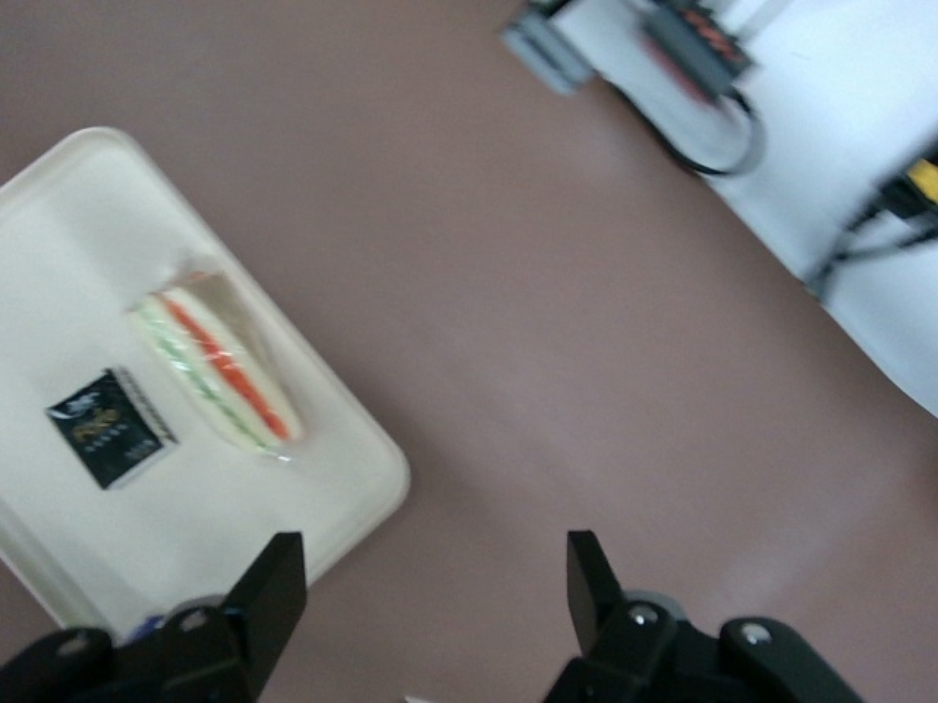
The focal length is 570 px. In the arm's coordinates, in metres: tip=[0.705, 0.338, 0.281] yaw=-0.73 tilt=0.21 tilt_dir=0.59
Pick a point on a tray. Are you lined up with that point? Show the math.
Tray: pixel (60, 233)
Where the gripper would land: (447, 448)
Offset right in the picture ≈ -0.297 m
Offset up in the picture ≈ 0.173 m
Picture right, in the arm's axes = (cos(yaw), sin(yaw)) = (cos(-0.73), sin(-0.73)) = (0.745, -0.667)
Picture up, in the arm's axes = (-sin(yaw), cos(yaw)) = (0.667, 0.745)
Move = offset right * picture right + offset up * picture up = -0.297 * (0.745, -0.667) + 0.173 * (0.667, 0.745) = (-0.106, 0.327) m
Target = tip + move = (0.705, 0.338) + (-0.106, 0.327) = (0.599, 0.665) m
Length of the move = sqrt((-0.106)^2 + 0.327^2) = 0.344 m
Lined up (within 0.02 m)? 0.344 >= 0.02, so no
